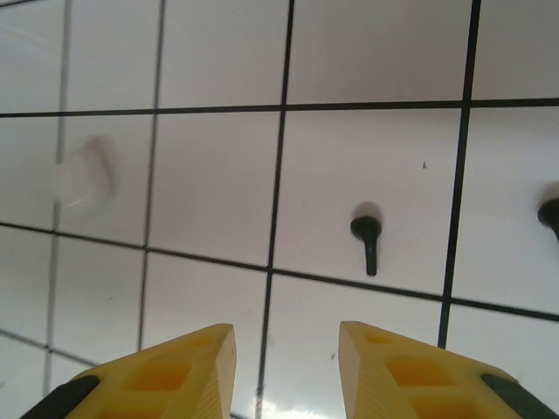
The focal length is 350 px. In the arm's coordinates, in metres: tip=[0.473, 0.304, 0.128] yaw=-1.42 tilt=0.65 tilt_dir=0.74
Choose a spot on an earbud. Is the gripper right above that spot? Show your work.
Earbud: pixel (367, 238)
Where the gripper would land: (360, 284)
Gap right in the image: about 0.005 m
Gap up in the image: about 0.027 m
Image right, in the arm's axes = (cos(yaw), sin(yaw)) = (cos(-1.42), sin(-1.42)) = (0.150, -0.989)
Image up, in the arm's axes = (-sin(yaw), cos(yaw)) = (0.989, 0.150)
Move = gap right * image right + gap up * image up = 0.005 * (0.150, -0.989) + 0.027 * (0.989, 0.150) = (0.027, -0.001) m
New position = tip + move = (0.473, 0.304) + (0.027, -0.001) = (0.500, 0.303) m
Length of the move = sqrt(0.027^2 + (-0.001)^2) = 0.027 m
Lined up (within 0.02 m)? 0.027 >= 0.02, so no
